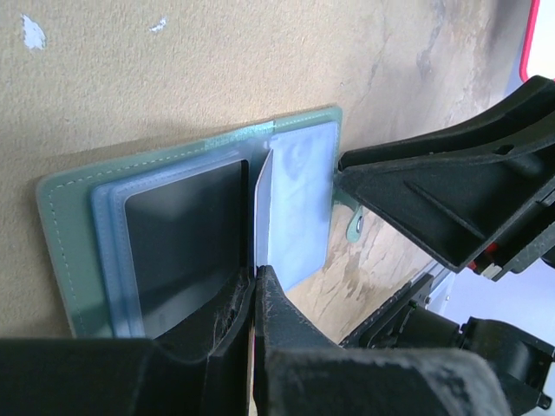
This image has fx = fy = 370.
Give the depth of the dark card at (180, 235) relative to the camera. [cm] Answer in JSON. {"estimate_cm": 14.1}
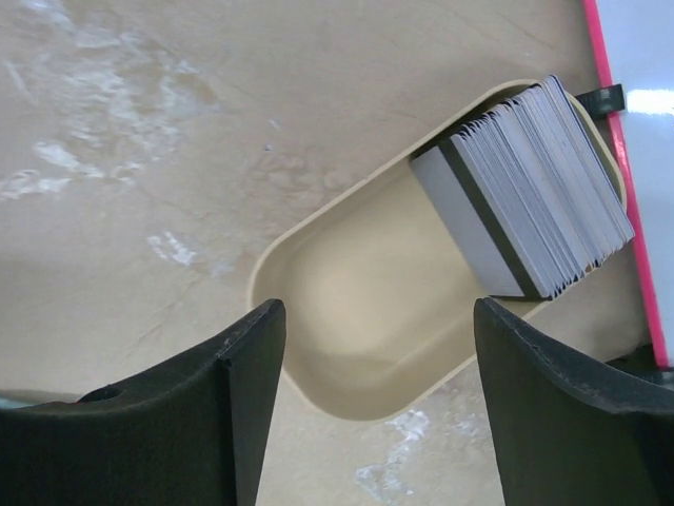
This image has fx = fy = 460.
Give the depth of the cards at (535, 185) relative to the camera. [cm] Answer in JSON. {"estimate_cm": 19.6}
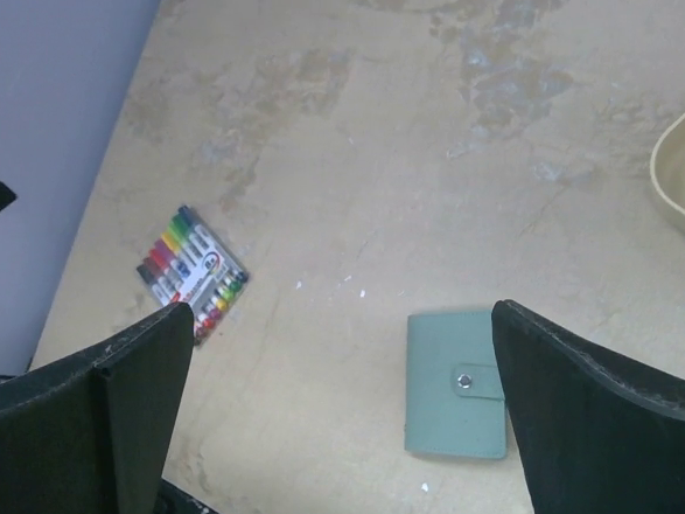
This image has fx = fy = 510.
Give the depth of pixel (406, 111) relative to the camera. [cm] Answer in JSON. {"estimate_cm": 48.0}
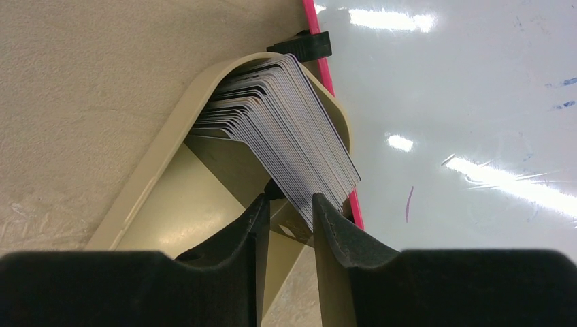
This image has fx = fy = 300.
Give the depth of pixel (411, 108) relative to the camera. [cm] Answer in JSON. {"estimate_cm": 19.0}
